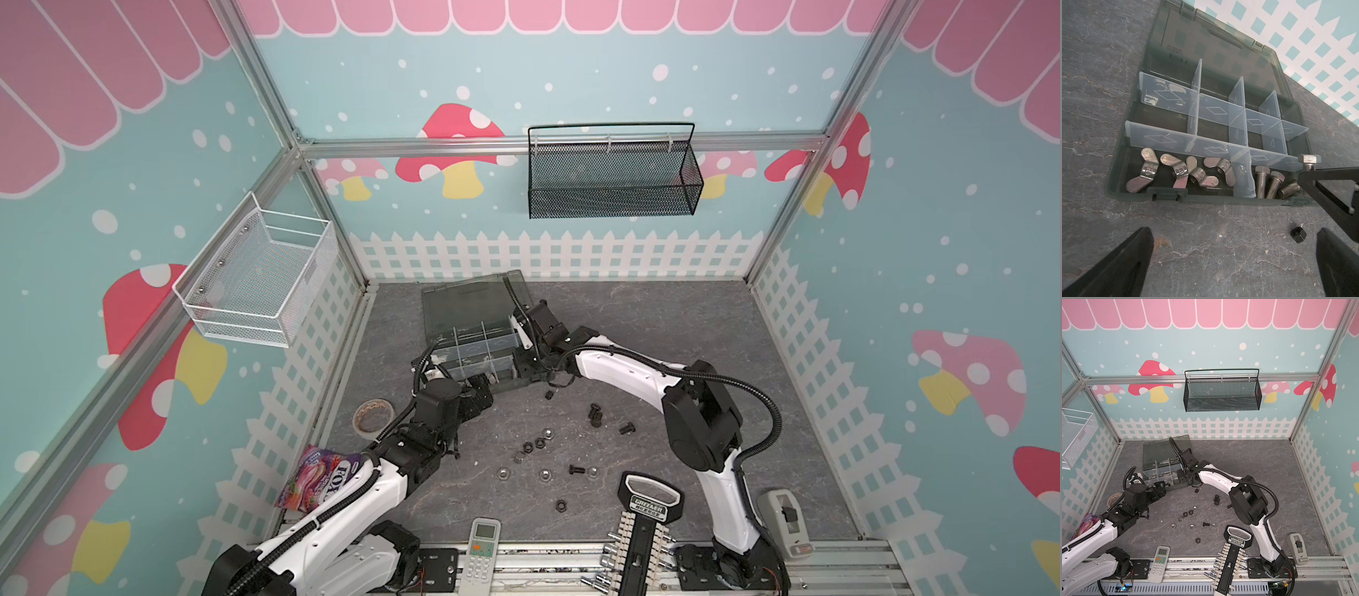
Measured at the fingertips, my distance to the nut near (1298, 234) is 21 centimetres.
